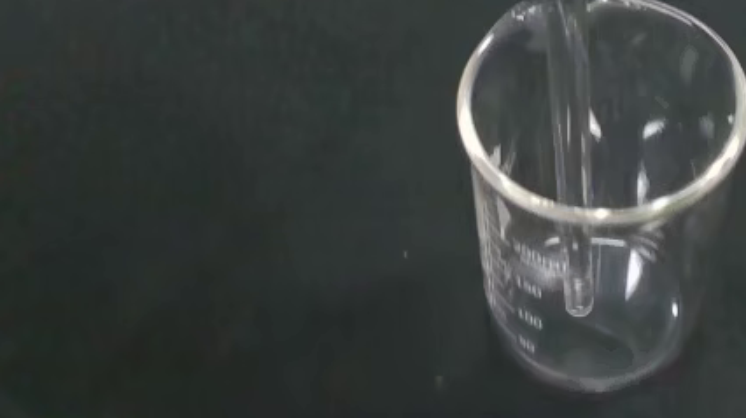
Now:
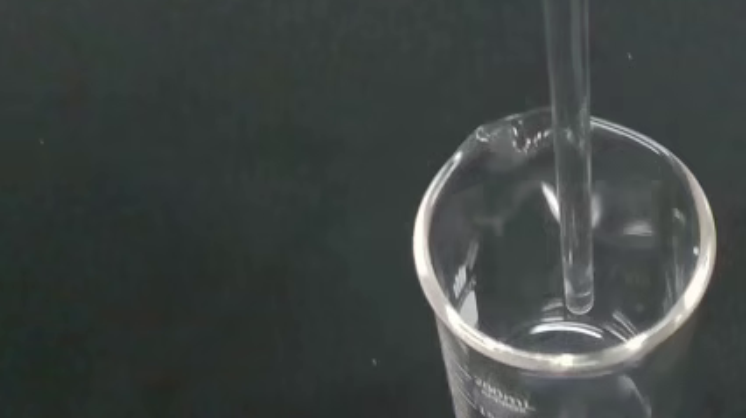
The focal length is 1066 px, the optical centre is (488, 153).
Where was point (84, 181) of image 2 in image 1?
[115, 83]
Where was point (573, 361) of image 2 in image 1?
[608, 214]
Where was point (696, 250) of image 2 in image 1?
[730, 119]
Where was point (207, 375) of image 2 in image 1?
[240, 265]
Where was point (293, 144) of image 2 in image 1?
[320, 50]
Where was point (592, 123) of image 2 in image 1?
[628, 1]
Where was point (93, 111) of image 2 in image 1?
[122, 17]
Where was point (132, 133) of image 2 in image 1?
[161, 39]
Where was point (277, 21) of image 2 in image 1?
out of view
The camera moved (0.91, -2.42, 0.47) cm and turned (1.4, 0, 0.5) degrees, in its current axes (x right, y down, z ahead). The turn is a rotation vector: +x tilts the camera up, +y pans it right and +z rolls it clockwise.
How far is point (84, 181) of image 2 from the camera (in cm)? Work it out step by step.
Same point in image 1: (115, 83)
Lens distortion: small
With the camera's turn undone = (115, 83) rotated by (-1.4, 0, -0.5) degrees = (115, 112)
Shift in y = 112 - 181 = -69 px
Pixels from centre = 112 - 153 = -41 px
Depth = (focal length · move down - pixels from centre · move ahead) / shift = (1066 · (-2.42) - (-41) · 0.47) / (-69) = (-2579.72 - (-19.27)) / (-69) = -2560.45 / (-69) = 37.1 cm
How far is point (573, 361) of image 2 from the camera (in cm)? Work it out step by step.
Same point in image 1: (608, 214)
Lens distortion: small
With the camera's turn undone = (608, 214) rotated by (-1.4, 0, -0.5) degrees = (609, 239)
Shift in y = 239 - 361 = -122 px
Pixels from centre = 239 - 153 = 86 px
Depth = (focal length · move down - pixels from centre · move ahead) / shift = (1066 · (-2.42) - 86 · 0.47) / (-122) = (-2579.72 - 40.42) / (-122) = -2620.14 / (-122) = 21.5 cm
